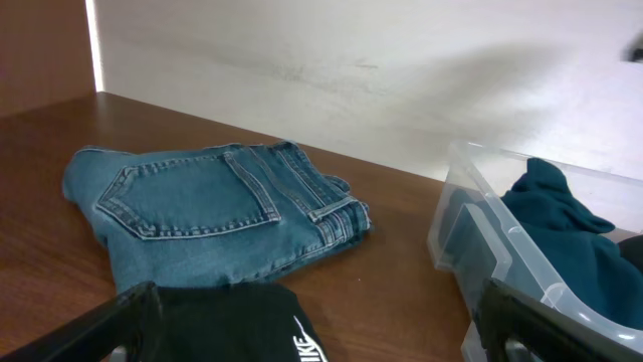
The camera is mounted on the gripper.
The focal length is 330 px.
The gap between the jaw tips and the white logo at 302,343 is about 6.2 in.
In the gripper's forward direction, the gap from the tips to the jeans at 215,216 measures 7.6 in.
Depth-wise, along the approach, the teal garment at 604,280 lies in front of the fingers by 5.3 in.
